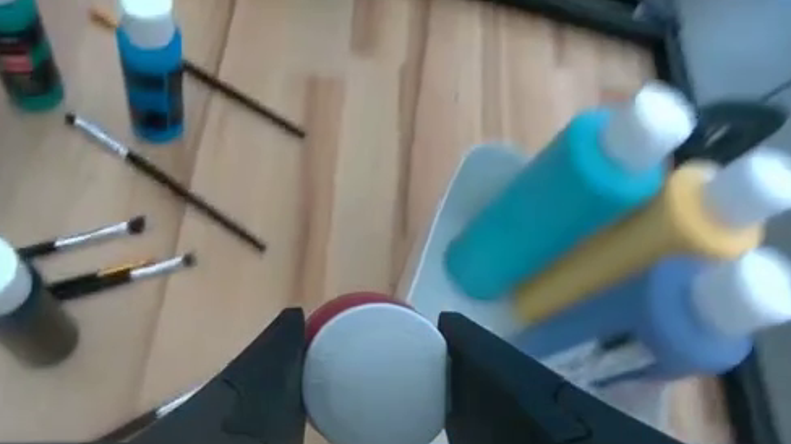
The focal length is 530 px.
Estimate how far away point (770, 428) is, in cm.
34.8
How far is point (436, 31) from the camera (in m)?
0.45
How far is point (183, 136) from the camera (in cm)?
34.9
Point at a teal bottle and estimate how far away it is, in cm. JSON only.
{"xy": [10, 26], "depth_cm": 27.3}
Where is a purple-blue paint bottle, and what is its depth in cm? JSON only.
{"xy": [688, 310], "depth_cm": 21.1}
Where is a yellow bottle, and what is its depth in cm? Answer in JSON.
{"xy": [702, 219], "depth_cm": 23.2}
